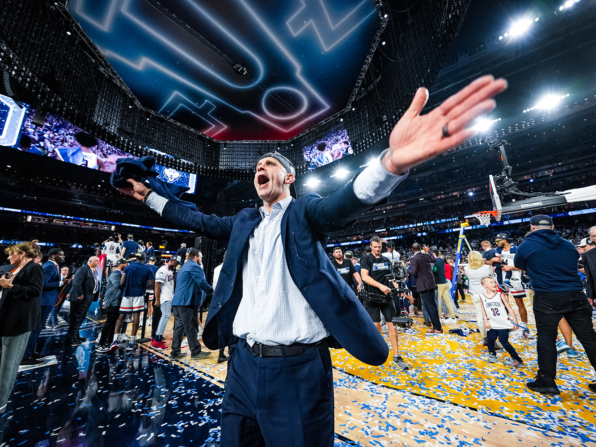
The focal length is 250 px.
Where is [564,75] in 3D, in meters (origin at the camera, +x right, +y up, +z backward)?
(10.85, 6.03, -10.40)

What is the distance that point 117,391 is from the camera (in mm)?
3095

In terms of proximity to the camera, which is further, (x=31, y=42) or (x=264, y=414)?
(x=31, y=42)

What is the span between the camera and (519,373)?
338cm

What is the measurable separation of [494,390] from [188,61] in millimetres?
8635

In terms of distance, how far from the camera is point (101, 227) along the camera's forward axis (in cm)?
1941

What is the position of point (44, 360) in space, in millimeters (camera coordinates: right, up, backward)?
(-4438, -2403, -4129)

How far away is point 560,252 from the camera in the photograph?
118 inches

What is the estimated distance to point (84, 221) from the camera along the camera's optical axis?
1837 centimetres

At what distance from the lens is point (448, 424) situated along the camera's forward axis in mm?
2328

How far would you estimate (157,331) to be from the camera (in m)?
5.14

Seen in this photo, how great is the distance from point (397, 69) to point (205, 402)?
7218mm

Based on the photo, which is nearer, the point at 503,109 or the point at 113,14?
the point at 113,14

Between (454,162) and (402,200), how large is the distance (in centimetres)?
570

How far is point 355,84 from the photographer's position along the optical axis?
7.13 meters

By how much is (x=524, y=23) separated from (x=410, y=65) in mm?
5290

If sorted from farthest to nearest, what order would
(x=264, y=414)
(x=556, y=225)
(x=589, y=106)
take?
(x=556, y=225), (x=589, y=106), (x=264, y=414)

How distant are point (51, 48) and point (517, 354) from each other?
10.2 meters

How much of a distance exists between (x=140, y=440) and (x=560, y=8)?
1310cm

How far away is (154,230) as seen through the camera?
73.4 ft

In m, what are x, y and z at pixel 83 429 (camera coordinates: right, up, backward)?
(-2.09, -2.01, -2.32)

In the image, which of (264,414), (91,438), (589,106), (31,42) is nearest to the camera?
(264,414)
